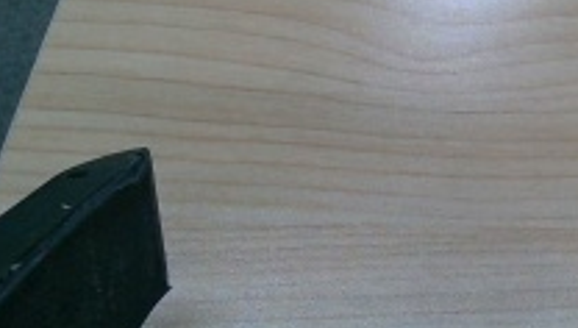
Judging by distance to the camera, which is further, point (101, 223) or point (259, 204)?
point (259, 204)

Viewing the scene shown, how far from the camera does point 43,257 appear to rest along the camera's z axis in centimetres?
6.7

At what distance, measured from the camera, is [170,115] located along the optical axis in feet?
0.451

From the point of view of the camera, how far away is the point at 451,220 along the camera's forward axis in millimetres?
123

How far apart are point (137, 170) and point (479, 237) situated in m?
0.071

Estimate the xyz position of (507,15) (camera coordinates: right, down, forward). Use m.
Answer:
(0.060, -0.041, 0.160)

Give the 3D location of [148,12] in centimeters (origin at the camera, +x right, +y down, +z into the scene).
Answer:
(-3.3, -3.7, 15.5)

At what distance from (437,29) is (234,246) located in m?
0.079

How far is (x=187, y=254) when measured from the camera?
0.119m

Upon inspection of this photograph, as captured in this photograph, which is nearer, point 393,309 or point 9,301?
point 9,301

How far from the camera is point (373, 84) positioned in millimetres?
144

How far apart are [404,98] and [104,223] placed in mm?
84

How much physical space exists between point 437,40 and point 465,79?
0.014 m

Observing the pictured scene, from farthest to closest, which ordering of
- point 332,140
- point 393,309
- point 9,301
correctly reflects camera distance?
point 332,140, point 393,309, point 9,301

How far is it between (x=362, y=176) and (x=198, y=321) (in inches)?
1.73

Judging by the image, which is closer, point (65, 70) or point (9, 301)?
point (9, 301)

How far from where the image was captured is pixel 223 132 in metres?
0.135

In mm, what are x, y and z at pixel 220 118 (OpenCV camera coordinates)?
(-14, -10, 137)

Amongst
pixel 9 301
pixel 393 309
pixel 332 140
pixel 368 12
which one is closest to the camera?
pixel 9 301

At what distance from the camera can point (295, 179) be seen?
129 mm

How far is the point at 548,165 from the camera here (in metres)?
0.131

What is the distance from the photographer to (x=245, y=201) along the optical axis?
0.126m
